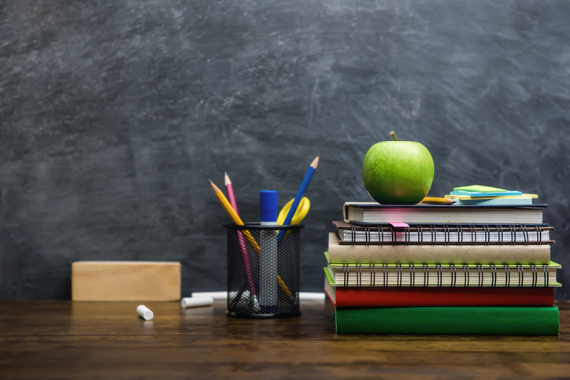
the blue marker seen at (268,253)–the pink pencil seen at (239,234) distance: 40 mm
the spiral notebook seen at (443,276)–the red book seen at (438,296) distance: 22 mm
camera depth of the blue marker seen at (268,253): 720 mm
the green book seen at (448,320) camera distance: 641 mm
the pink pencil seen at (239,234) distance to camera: 730 mm
